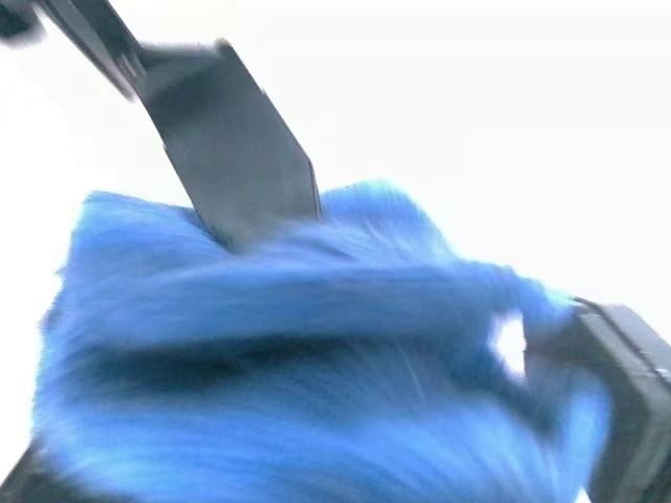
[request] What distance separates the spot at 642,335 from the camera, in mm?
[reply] ~72 mm
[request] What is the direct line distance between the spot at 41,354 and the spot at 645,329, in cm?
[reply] ~9.9 cm
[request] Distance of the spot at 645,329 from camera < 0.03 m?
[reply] nope
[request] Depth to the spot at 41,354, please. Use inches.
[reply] ~2.3 in
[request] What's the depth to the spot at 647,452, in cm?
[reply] ~6.1 cm
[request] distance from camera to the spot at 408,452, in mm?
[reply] ~60 mm
